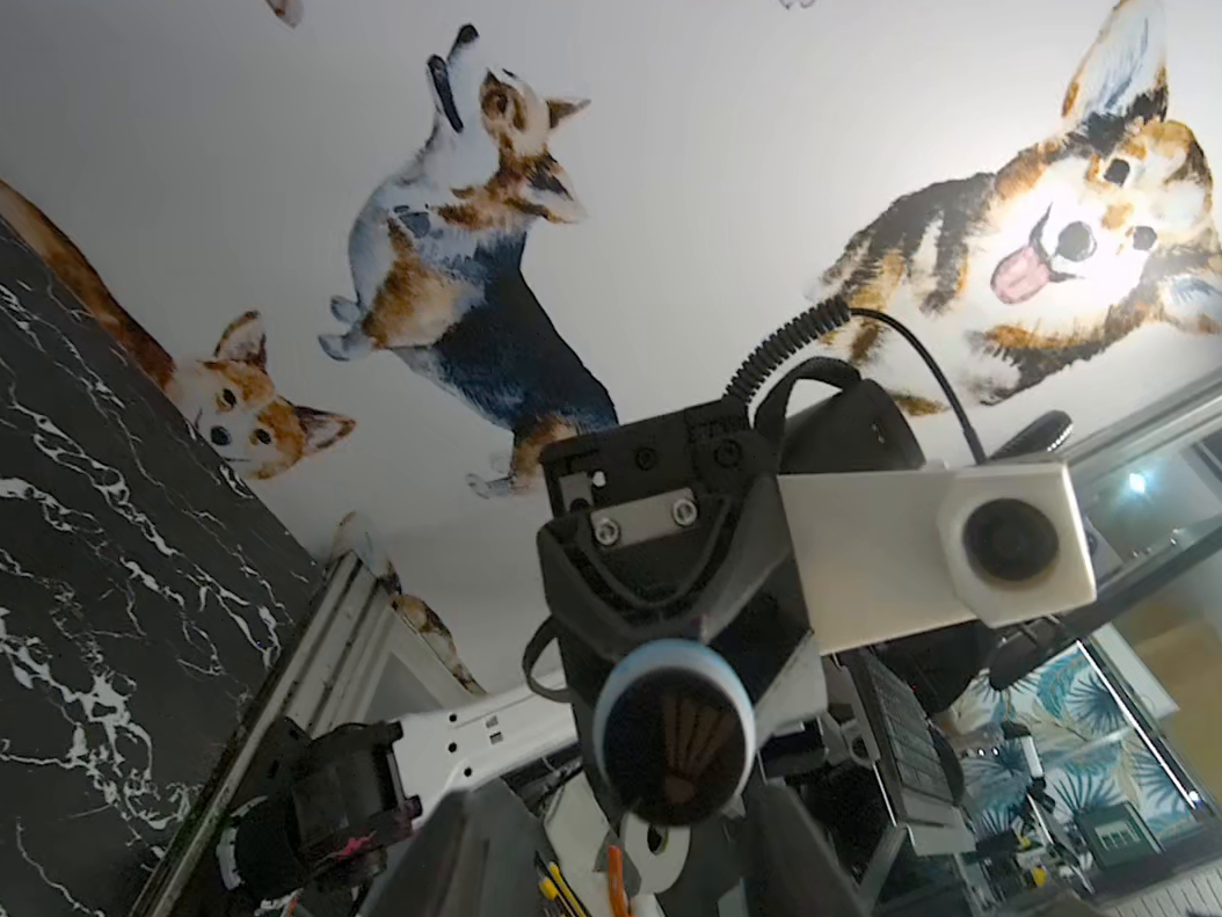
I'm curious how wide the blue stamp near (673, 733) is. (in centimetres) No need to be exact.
About 3 centimeters.
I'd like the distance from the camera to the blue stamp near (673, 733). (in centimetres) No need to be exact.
About 14 centimeters.
